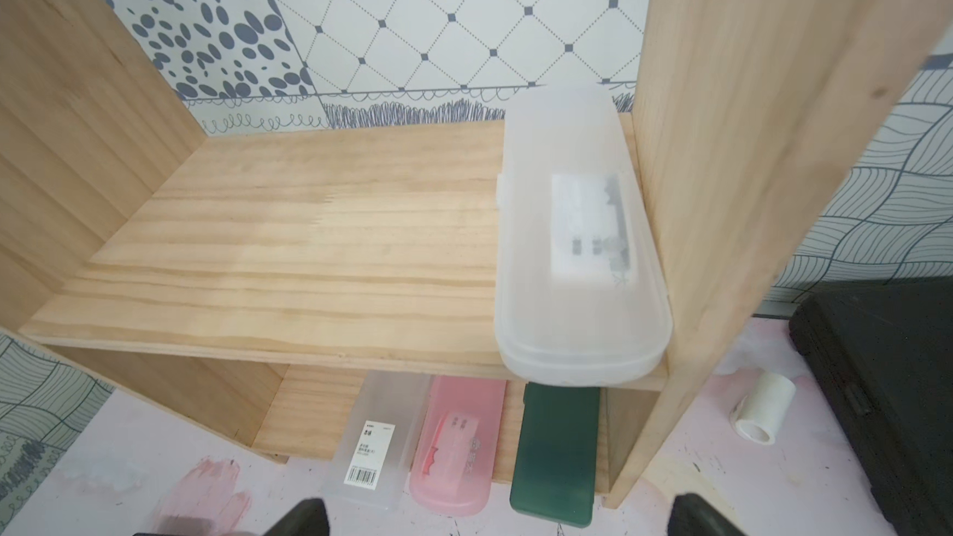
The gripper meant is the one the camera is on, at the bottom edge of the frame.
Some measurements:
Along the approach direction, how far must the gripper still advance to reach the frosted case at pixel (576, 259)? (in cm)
10.0 cm more.

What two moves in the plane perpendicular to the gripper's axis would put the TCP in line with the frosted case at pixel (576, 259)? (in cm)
The gripper should go 3.7 cm right and 3.0 cm up.

